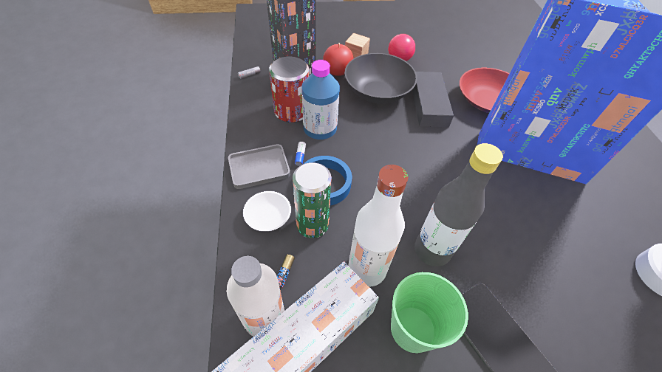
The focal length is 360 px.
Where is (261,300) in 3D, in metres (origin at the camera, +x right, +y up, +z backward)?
(-0.077, -0.126, -0.396)

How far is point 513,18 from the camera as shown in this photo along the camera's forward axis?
1021 millimetres

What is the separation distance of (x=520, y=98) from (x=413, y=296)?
365 millimetres

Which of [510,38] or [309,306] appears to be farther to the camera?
[510,38]

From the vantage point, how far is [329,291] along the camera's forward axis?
1.531 ft

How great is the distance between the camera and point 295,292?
0.530 metres

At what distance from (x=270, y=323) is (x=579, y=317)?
1.451ft

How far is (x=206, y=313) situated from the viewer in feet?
4.155

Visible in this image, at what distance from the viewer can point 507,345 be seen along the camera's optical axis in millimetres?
488

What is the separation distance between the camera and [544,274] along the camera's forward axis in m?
0.561

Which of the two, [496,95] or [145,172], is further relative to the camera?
[145,172]

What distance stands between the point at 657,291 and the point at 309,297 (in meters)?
0.526

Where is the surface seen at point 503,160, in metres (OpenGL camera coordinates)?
(0.333, 0.049, -0.695)

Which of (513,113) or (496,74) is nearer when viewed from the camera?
(513,113)

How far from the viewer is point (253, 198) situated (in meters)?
0.604

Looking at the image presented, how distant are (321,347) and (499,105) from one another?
48.9 cm

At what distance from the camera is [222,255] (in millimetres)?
561
